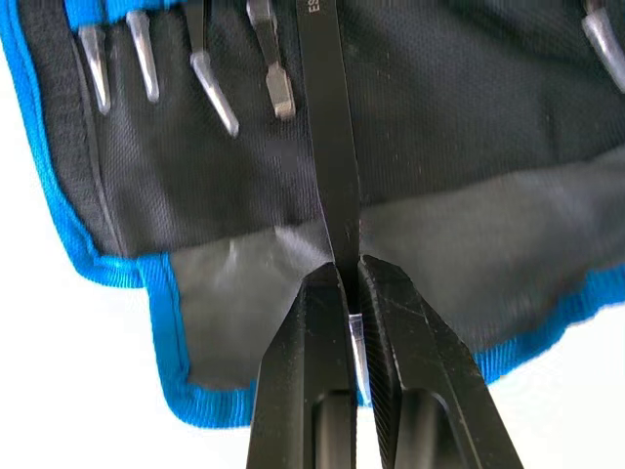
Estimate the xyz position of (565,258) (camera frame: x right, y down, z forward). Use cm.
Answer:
(7.5, 0.7, 11.2)

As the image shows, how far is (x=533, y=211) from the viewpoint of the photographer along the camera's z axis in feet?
0.372

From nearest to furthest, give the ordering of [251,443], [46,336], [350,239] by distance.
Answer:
[251,443], [350,239], [46,336]

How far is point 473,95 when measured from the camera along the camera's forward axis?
11.2 cm

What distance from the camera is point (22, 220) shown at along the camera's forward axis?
122 millimetres

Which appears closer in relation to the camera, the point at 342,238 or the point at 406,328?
the point at 406,328

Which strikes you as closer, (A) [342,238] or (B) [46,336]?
(A) [342,238]

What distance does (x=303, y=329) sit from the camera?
0.226ft

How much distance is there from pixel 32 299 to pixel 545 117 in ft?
0.561

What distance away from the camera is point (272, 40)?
112 mm

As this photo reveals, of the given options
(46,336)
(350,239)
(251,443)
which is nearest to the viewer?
(251,443)

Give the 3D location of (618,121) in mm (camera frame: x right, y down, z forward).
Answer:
(89, -33, 110)

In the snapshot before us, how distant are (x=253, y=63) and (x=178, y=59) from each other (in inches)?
0.91

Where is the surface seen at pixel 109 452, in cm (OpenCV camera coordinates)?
(-6.9, 7.4, 12.8)

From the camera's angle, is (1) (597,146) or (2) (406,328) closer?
(2) (406,328)

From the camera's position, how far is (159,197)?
0.118 m

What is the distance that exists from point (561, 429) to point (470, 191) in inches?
3.02

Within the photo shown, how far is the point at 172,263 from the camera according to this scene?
0.399 feet

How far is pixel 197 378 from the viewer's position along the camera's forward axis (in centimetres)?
12.2

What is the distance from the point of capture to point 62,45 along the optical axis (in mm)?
118

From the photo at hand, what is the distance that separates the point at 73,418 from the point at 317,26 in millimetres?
149

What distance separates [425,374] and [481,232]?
0.227 ft
